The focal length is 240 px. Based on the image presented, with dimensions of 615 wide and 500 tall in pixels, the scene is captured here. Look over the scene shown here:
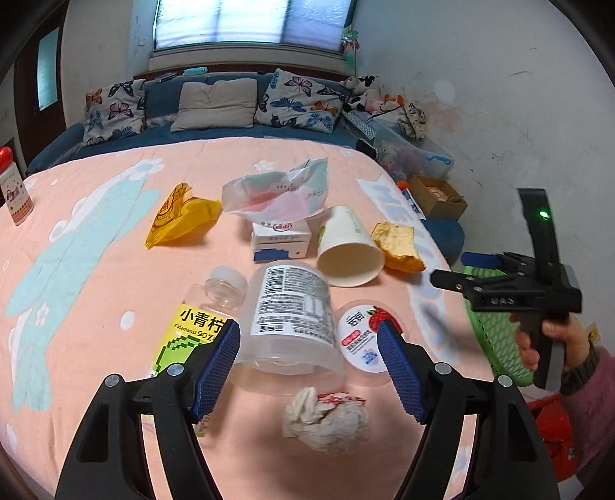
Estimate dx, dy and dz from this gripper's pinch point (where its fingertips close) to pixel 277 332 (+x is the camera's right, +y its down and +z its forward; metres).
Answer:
(-0.018, 0.008, 0.009)

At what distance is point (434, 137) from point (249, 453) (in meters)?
1.53

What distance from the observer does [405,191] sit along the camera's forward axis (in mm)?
1030

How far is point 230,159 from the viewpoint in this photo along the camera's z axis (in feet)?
1.40

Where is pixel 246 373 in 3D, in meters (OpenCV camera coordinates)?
(-0.054, 0.100, 0.190)

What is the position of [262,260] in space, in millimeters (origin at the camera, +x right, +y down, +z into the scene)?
(-51, -1, 272)

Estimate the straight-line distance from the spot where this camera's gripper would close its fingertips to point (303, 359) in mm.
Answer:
22

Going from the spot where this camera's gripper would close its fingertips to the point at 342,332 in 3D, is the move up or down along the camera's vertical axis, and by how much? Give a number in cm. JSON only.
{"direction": "down", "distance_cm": 3.2}

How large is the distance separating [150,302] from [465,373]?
0.38 meters

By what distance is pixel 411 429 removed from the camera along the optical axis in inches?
6.80

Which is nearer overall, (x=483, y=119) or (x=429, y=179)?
(x=483, y=119)

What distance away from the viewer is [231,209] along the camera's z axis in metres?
0.25

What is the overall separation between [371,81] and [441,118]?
0.70 meters

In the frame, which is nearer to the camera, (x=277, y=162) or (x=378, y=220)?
(x=378, y=220)

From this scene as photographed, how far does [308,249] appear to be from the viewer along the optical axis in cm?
29.9

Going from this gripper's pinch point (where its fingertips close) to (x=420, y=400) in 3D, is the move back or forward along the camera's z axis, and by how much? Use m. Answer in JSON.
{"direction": "back", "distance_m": 0.069}

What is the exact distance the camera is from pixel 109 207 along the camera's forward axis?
0.29 metres

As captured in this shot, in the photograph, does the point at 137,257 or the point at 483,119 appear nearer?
the point at 137,257

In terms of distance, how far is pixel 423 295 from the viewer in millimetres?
288

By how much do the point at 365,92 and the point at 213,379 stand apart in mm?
1954

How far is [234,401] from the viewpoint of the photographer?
0.562ft

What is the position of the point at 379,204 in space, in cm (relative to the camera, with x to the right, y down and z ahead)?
(13.3, -10.6, 41.1)

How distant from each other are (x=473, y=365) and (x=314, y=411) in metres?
0.23

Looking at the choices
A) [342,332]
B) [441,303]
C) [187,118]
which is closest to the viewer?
[342,332]

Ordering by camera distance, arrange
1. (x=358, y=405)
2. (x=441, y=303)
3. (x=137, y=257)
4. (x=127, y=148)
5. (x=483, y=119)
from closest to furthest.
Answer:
(x=358, y=405), (x=137, y=257), (x=441, y=303), (x=483, y=119), (x=127, y=148)

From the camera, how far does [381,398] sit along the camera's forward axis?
7.59 inches
